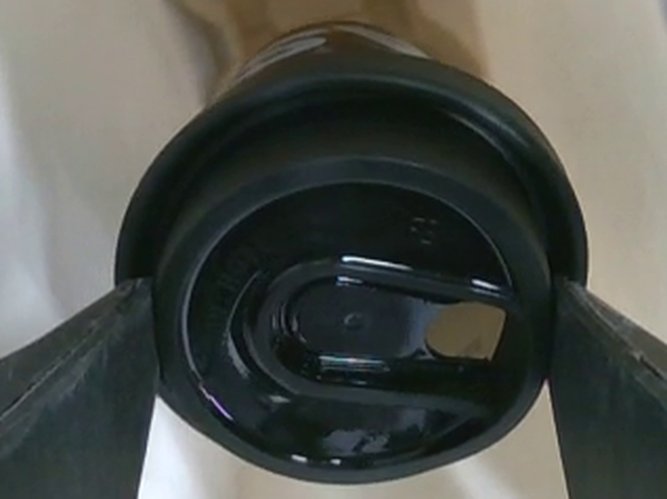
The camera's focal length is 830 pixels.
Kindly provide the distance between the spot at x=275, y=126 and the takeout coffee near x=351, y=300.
About 3.1 cm apart.
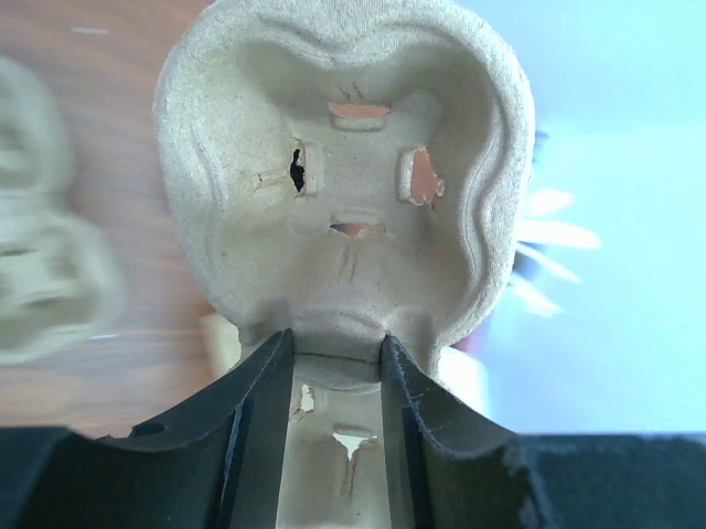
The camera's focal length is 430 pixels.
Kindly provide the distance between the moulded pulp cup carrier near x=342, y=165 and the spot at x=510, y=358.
About 80.2 cm apart.
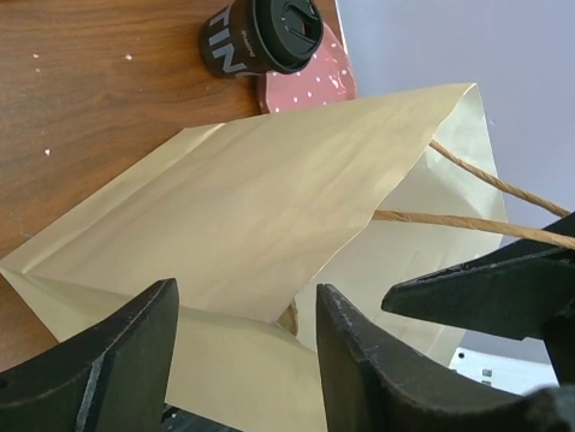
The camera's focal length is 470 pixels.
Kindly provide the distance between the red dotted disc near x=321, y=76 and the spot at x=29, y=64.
About 37.6 cm apart.
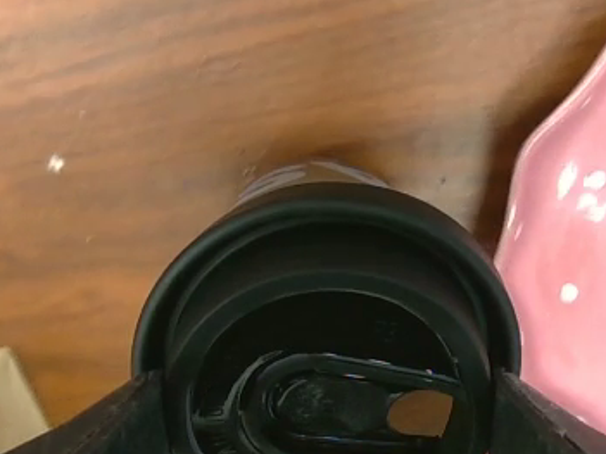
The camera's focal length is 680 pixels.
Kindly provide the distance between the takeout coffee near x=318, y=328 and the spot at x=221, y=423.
About 3.0 cm apart.
